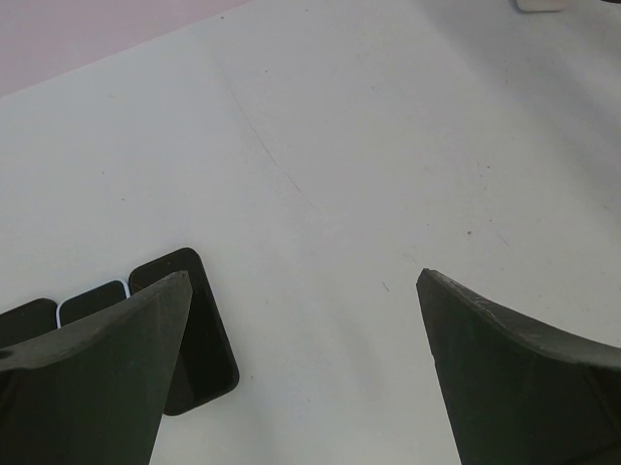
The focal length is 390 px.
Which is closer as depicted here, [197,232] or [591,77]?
[197,232]

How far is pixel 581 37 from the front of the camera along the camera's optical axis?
0.500 meters

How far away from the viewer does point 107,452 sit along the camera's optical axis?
92 mm

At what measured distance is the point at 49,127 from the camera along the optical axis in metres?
0.512

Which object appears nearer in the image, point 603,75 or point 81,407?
point 81,407

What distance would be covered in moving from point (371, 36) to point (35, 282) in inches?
20.05

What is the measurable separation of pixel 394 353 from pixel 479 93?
32.8 centimetres

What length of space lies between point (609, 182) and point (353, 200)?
27.1cm

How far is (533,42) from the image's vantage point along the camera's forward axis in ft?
1.651

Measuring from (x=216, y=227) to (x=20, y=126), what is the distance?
0.328 metres

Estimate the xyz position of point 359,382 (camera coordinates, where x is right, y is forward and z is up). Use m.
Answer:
(0.044, 0.350, -0.134)

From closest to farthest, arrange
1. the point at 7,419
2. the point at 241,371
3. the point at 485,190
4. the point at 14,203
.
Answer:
the point at 7,419 → the point at 241,371 → the point at 485,190 → the point at 14,203

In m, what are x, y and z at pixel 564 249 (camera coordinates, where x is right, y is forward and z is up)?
(0.251, 0.385, -0.017)

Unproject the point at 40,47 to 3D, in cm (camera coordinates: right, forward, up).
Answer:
(-34.8, 50.1, 23.9)

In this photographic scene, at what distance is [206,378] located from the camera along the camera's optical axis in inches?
14.07

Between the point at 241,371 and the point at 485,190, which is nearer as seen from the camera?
the point at 241,371

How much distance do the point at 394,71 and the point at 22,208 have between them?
48.5cm

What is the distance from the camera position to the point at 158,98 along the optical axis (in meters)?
0.517

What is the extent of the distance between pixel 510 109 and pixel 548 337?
45.1 centimetres

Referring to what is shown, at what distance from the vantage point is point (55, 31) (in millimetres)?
494

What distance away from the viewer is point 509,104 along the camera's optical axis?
1.523ft

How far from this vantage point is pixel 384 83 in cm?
49.5

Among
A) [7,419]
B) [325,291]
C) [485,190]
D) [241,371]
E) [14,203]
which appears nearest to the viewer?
[7,419]
